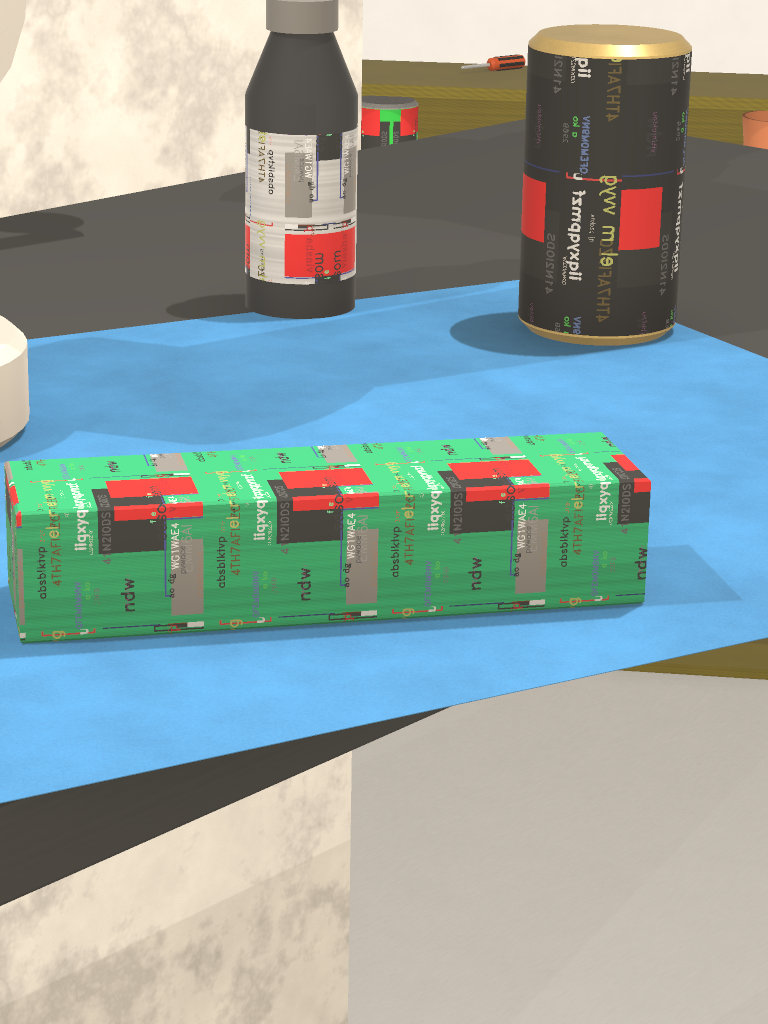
<question>Please tell me whether the can @ (x=603, y=182) or the box @ (x=322, y=535) is farther from the camera.</question>
<answer>The can</answer>
<question>Please tell me whether pixel (x=125, y=746) or pixel (x=637, y=753) is farther from the camera.</question>
<answer>Pixel (x=637, y=753)</answer>
<question>Please tell me whether pixel (x=511, y=245) or the bottle @ (x=301, y=167) is farther from the camera.</question>
<answer>Pixel (x=511, y=245)</answer>
<question>Please tell me whether pixel (x=201, y=601) or pixel (x=397, y=79) is farther from the camera.</question>
<answer>Pixel (x=397, y=79)</answer>
<question>Please tell me whether pixel (x=271, y=516) or pixel (x=618, y=880) is farther from the camera.</question>
<answer>Pixel (x=618, y=880)</answer>
<question>what's the real distance pixel (x=201, y=601) to the box @ (x=322, y=535)</question>
<answer>Approx. 39 mm</answer>
